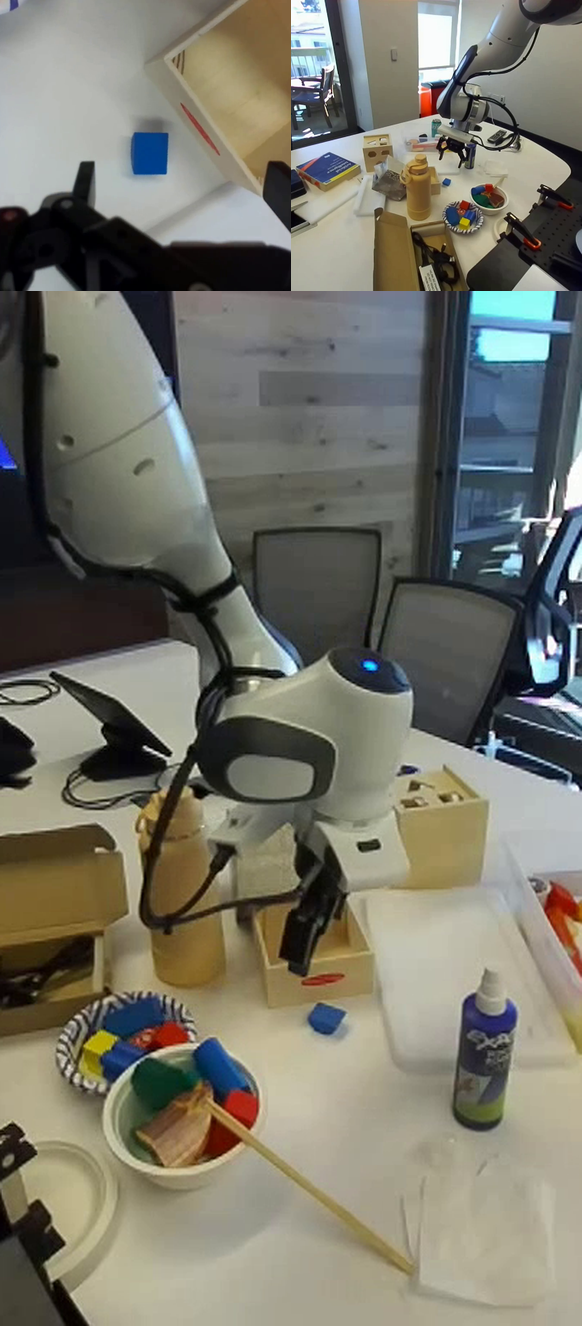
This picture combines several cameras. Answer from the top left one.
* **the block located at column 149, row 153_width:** 3.2 cm
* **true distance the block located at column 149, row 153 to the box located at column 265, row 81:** 12.9 cm
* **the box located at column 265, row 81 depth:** 29.1 cm
